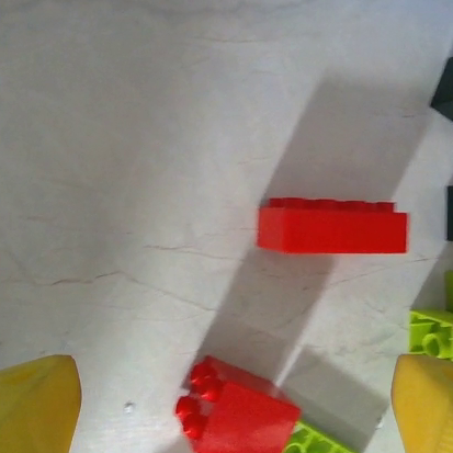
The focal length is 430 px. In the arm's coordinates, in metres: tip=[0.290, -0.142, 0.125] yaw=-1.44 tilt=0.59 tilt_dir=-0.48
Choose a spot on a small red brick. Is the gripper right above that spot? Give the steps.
Small red brick: pixel (238, 425)
Going straight down, the gripper lands at: (148, 299)
Offset right in the image ≈ 0.030 m
Offset up in the image ≈ -0.048 m
Image right, in the arm's axes = (cos(yaw), sin(yaw)) = (cos(-1.44), sin(-1.44)) = (0.130, -0.991)
Image up, in the arm's axes = (-sin(yaw), cos(yaw)) = (0.991, 0.130)
Move = offset right × image right + offset up × image up = 0.030 × (0.130, -0.991) + (-0.048) × (0.991, 0.130) = (-0.044, -0.036) m
New position = tip + move = (0.290, -0.142) + (-0.044, -0.036) = (0.246, -0.178) m
Distance to move = √((-0.044)² + (-0.036)²) = 0.057 m
Lined up (within 0.02 m)? 0.057 ≥ 0.02, so no
